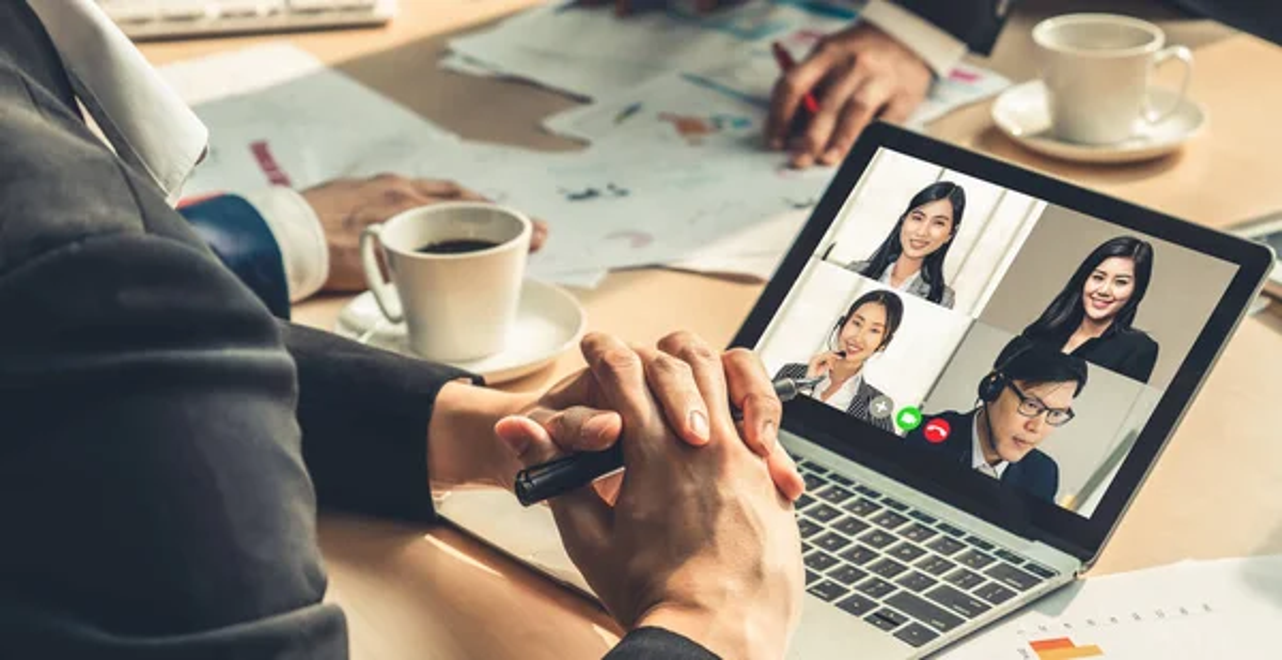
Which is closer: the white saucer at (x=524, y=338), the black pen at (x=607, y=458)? the black pen
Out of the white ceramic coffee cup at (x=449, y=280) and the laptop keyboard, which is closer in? the laptop keyboard
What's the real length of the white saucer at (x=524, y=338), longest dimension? approximately 0.5 feet
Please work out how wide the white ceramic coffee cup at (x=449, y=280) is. approximately 0.3 feet
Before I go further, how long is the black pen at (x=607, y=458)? approximately 0.5 feet
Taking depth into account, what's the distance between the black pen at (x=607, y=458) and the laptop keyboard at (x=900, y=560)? approximately 0.5 feet
